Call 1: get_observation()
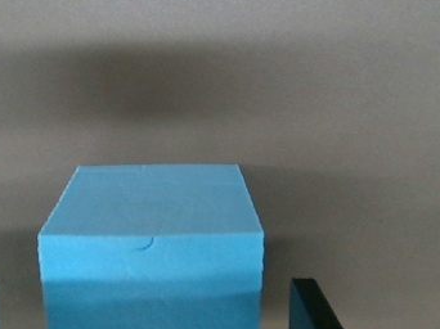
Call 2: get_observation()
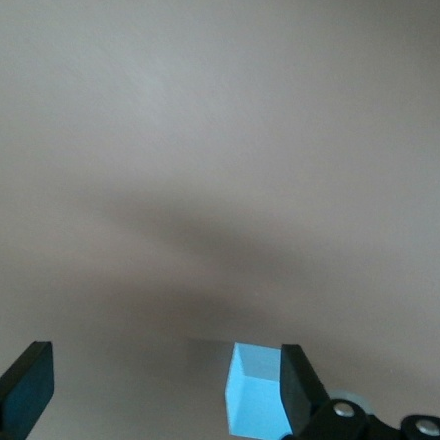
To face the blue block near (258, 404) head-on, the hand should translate 6.7 centimetres to the right and 12.3 centimetres down.
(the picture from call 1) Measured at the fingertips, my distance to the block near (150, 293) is 2.8 centimetres.
